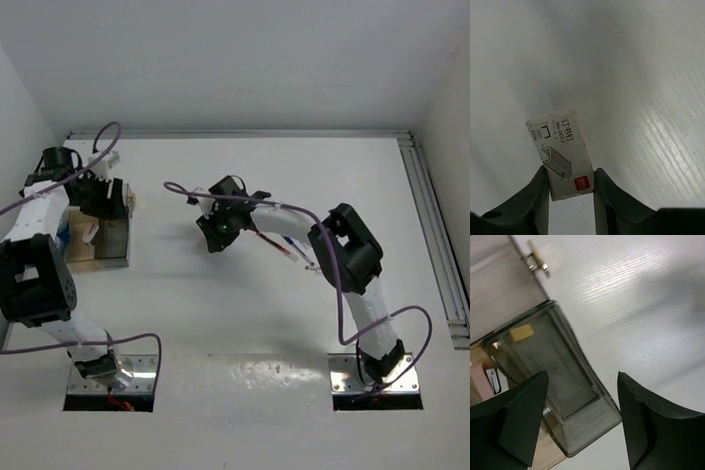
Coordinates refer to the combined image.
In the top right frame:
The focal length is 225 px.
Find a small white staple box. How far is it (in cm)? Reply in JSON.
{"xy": [560, 152], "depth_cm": 13.4}
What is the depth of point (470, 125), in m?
0.180
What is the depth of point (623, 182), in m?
0.168
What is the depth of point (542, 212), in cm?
10.4
